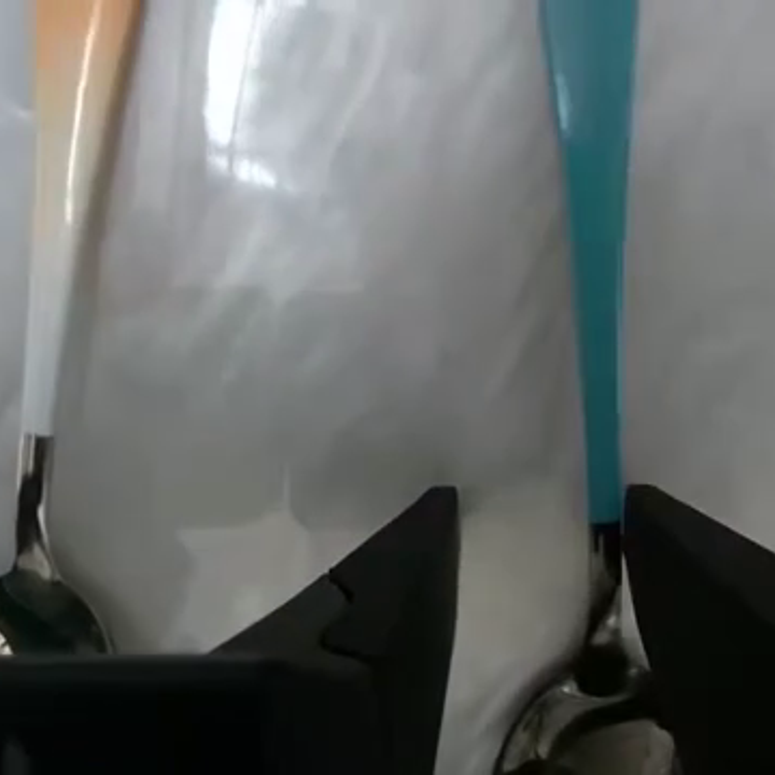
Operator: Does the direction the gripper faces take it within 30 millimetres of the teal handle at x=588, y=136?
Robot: nope
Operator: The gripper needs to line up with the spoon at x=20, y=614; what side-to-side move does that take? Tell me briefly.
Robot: It comes to 78 millimetres left.
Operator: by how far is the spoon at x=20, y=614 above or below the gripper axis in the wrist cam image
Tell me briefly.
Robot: Should be 11 millimetres down.
